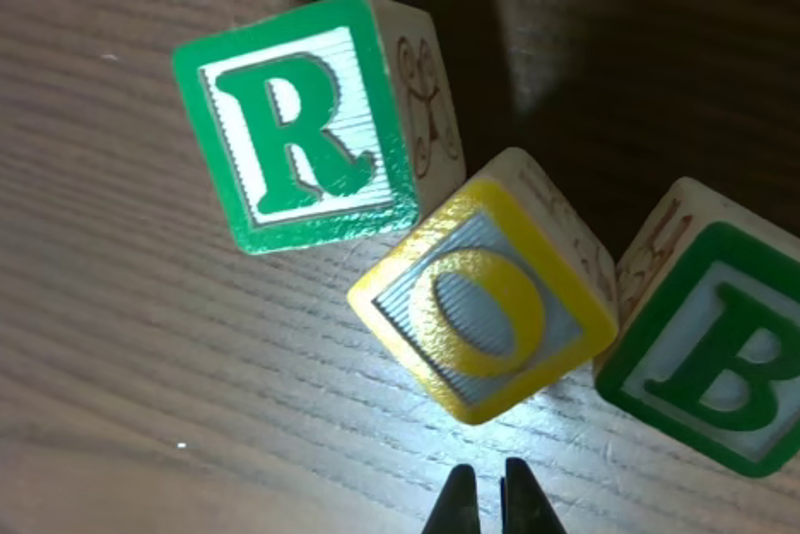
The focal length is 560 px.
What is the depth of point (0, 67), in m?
0.112
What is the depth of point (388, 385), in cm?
12.4
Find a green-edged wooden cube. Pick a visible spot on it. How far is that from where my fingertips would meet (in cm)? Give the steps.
Where the fingertips would meet: at (474, 509), depth: about 9.5 cm
Green-edged wooden cube: at (315, 88), depth: about 7.1 cm
Ahead = object depth - fingertip depth = 7.1 - 9.5 = -2.4 cm
Right of the fingertips: about -2.0 cm
Down from the fingertips: about -6.3 cm
Straight-line distance = sqrt(ahead^2 + right^2 + down^2) = sqrt((-2.4)^2 + (-2.0)^2 + (-6.3)^2) = 7.0 cm
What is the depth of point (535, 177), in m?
0.090
